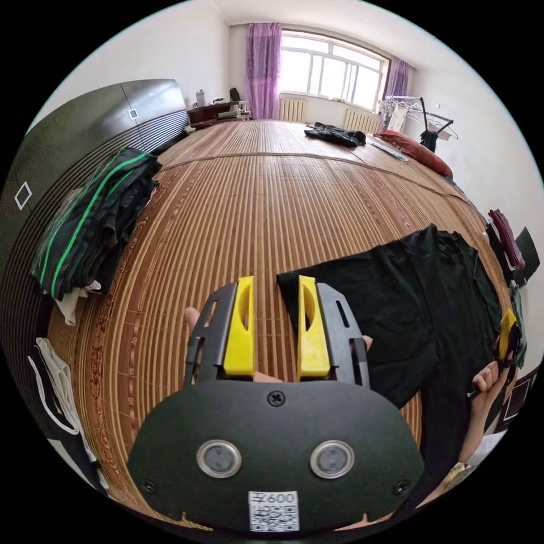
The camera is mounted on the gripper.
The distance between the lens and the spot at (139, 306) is 25cm.
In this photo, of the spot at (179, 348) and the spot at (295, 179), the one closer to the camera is the spot at (179, 348).
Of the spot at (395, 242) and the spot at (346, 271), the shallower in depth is the spot at (346, 271).
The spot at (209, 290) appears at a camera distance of 27cm.
